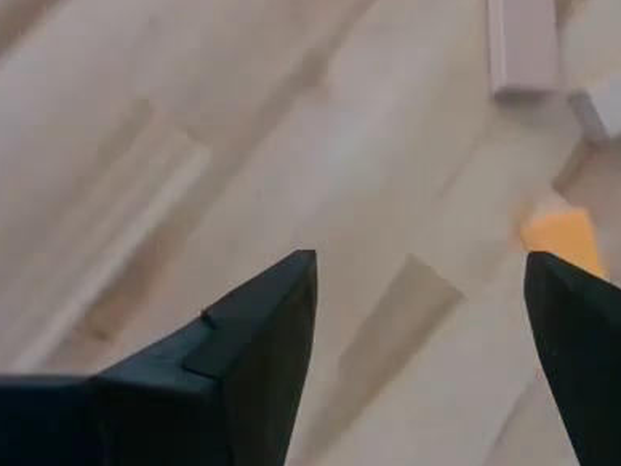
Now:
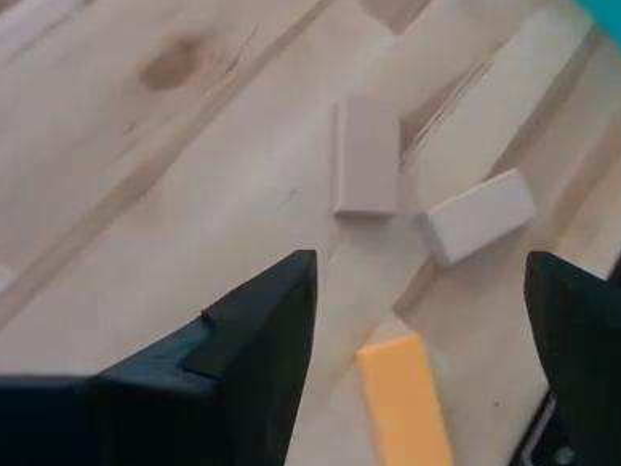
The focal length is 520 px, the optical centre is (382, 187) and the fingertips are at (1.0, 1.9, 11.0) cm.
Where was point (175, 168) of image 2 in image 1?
[342, 52]
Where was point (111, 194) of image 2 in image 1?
[286, 79]
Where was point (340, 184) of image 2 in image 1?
[496, 65]
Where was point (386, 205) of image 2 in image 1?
[546, 82]
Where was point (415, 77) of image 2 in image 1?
out of view
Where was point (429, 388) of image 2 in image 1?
[596, 258]
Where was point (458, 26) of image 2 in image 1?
out of view
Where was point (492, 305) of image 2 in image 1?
out of view
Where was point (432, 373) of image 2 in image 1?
[596, 246]
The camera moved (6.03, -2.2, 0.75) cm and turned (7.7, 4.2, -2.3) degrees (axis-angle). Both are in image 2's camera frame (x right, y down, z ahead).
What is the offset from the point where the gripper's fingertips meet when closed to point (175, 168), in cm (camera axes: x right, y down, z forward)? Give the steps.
In image 1: (342, 52)
Lens distortion: small
With the camera's turn undone = (342, 52) rotated by (-7.7, -4.2, 2.3) degrees = (309, 122)
Disparity in x = 309 - 175 = 134 px
Pixels from centre = 309 - 382 = -73 px
Depth = (focal length * move right - pixels from centre * move ahead) / disparity = (520 * 6.03 - (-73) * 0.75) / 134 = (3135.6 - (-54.75)) / 134 = 3190.35 / 134 = 23.8 cm
Right of the camera = (x - centre x) * depth / focal length = (175 - 382) * 23.8 / 520 = -9.5 cm
Down from the camera = (y - centre y) * depth / focal length = (168 - 187) * 23.8 / 520 = -0.9 cm
Offset = (right, down, depth) - fingertips = (-9.5, -0.9, 23.8) - (1.0, 1.9, 11.0) = (-10.5, -2.8, 12.8) cm
Between the fingers? no
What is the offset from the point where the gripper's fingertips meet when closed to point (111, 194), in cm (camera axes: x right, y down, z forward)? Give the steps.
In image 1: (286, 79)
Lens distortion: small
With the camera's turn undone = (286, 79) rotated by (-7.7, -4.2, 2.3) degrees = (251, 145)
Disparity in x = 251 - 111 = 140 px
Pixels from centre = 251 - 382 = -131 px
Depth = (focal length * move right - pixels from centre * move ahead) / disparity = (520 * 6.03 - (-131) * 0.75) / 140 = (3135.6 - (-98.25)) / 140 = 3233.85 / 140 = 23.1 cm
Right of the camera ≈ -12.2 cm
Down from the camera ≈ 0.3 cm
Offset = (right, down, depth) - fingertips = (-12.2, 0.3, 23.1) - (1.0, 1.9, 11.0) = (-13.2, -1.6, 12.1) cm
Between the fingers? no
